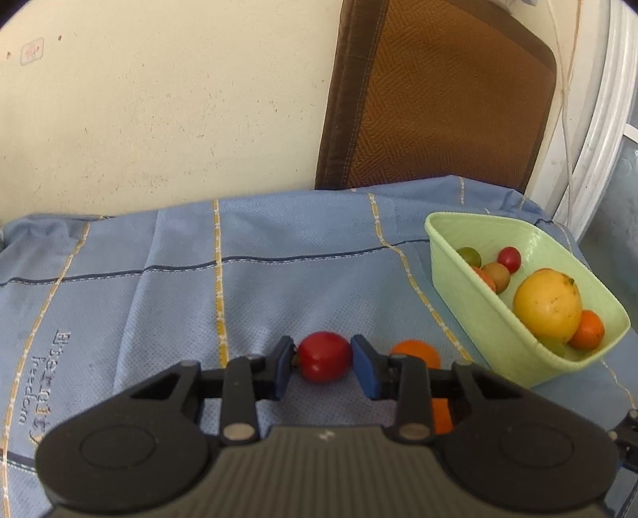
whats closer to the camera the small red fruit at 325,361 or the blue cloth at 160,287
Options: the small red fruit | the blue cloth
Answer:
the small red fruit
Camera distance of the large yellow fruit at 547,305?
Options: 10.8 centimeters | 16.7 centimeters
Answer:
16.7 centimeters
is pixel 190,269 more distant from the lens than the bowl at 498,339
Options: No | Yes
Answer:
Yes
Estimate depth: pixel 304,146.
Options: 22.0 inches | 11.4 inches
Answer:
11.4 inches
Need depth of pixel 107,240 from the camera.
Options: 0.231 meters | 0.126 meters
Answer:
0.231 meters
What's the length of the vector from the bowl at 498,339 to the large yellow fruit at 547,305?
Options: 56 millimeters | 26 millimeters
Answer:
56 millimeters
